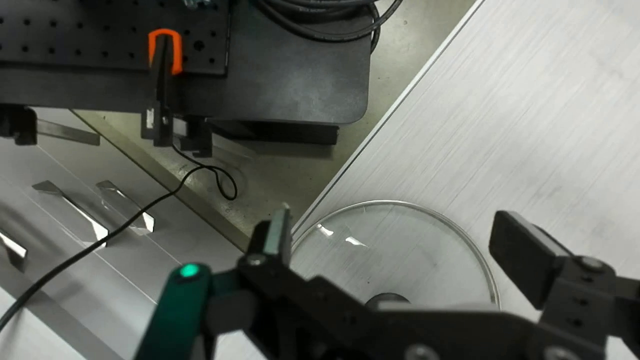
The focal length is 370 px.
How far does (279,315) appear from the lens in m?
0.098

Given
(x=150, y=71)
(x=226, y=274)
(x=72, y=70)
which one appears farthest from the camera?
(x=72, y=70)

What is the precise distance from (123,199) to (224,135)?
0.496 metres

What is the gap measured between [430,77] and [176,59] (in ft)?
0.876

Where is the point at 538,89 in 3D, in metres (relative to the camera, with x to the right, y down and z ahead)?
(0.242, -0.103, 0.409)

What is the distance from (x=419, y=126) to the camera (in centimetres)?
41.1

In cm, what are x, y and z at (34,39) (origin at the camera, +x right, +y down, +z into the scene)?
(-27.7, -13.7, 35.5)

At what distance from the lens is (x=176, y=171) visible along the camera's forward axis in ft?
4.422

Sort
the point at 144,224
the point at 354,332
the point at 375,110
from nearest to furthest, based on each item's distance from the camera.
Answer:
the point at 354,332
the point at 144,224
the point at 375,110

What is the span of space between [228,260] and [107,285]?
1.561ft

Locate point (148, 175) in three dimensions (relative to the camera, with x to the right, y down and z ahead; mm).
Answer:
(-554, -21, 1176)

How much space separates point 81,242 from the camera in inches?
25.69

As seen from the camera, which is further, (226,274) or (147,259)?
(147,259)

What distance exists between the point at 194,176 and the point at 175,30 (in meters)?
1.070

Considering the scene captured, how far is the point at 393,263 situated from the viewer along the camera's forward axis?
41.2 centimetres

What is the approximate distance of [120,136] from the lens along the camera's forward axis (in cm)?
126.0

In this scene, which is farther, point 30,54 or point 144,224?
point 144,224

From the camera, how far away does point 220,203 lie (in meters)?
1.365

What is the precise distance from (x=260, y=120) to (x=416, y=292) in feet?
0.837

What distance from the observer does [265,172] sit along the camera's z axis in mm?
1365

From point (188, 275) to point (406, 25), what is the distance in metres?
1.303

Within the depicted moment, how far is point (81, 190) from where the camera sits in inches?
31.66

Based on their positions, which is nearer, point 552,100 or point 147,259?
point 552,100
